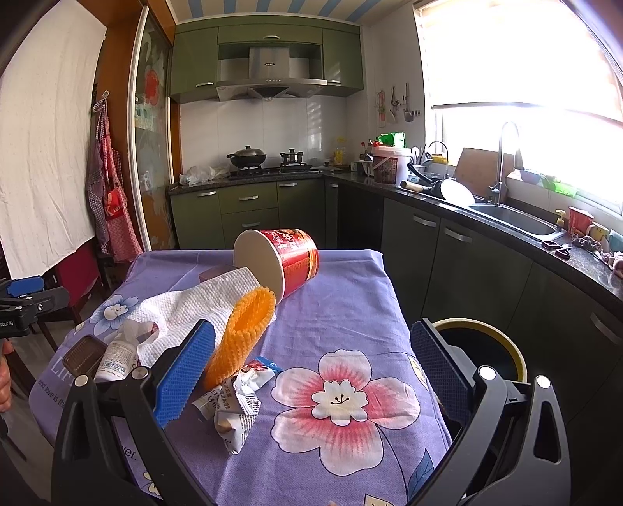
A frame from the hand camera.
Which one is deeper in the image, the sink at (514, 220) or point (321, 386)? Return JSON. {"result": "sink at (514, 220)"}
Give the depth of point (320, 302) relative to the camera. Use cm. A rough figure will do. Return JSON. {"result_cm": 38}
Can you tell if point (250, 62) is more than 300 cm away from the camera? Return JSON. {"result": false}
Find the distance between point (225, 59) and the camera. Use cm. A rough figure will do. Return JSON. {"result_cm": 164}
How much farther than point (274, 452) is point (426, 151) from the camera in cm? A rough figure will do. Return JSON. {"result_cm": 126}
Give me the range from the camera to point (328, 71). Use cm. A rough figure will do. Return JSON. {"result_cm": 170}
